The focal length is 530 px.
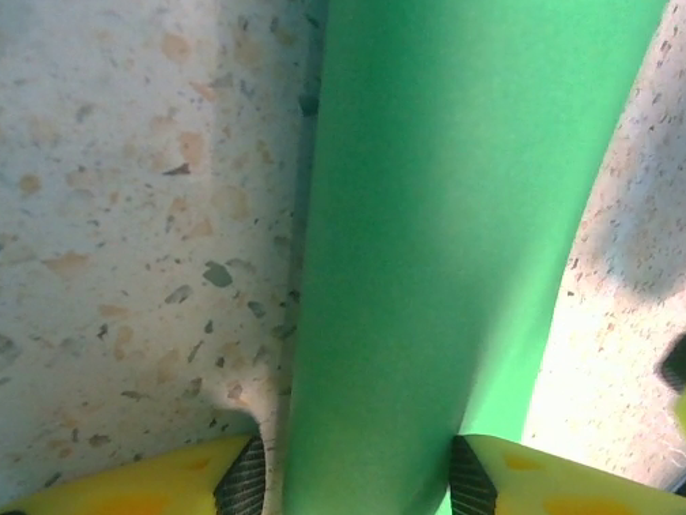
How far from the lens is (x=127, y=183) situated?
61 millimetres

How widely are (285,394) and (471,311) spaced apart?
0.035 m

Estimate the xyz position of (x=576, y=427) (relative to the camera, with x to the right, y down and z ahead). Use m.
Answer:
(0.088, 0.064, 0.196)

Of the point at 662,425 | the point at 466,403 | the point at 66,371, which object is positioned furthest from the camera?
the point at 662,425

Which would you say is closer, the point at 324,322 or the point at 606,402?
the point at 324,322

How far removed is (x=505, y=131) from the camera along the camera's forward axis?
0.069m

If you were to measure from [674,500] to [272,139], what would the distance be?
69 mm

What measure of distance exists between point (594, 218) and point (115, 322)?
4.72 inches

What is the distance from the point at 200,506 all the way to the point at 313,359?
27mm

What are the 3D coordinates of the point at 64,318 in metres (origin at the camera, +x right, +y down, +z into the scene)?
(-0.033, 0.007, 0.063)

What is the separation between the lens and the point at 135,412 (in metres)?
0.074

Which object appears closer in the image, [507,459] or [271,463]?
[507,459]

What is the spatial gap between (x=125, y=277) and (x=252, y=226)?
18mm

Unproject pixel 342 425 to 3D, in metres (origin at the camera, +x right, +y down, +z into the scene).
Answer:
(0.000, 0.027, 0.085)

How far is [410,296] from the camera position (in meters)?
0.075

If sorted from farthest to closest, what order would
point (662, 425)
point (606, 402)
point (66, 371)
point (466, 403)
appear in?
point (662, 425), point (606, 402), point (466, 403), point (66, 371)

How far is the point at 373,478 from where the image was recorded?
89 mm

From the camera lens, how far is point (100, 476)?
0.235ft

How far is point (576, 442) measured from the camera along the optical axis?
204 millimetres

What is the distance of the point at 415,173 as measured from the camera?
0.223 feet

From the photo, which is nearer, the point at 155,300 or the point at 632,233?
the point at 155,300

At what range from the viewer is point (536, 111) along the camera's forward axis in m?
0.069

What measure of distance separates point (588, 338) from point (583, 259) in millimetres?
38
